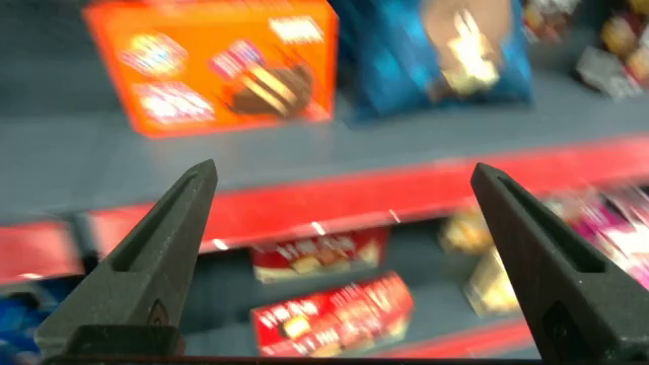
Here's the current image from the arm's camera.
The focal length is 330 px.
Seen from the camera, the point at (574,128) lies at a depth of 31.9cm.
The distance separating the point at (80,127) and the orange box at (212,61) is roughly 14.6cm.
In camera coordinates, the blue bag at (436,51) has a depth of 28.7cm.
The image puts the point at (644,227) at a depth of 73.9cm.
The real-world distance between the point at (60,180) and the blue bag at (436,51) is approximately 32.0cm.
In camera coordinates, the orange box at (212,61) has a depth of 27.2cm.
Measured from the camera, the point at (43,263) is 23.5cm away.
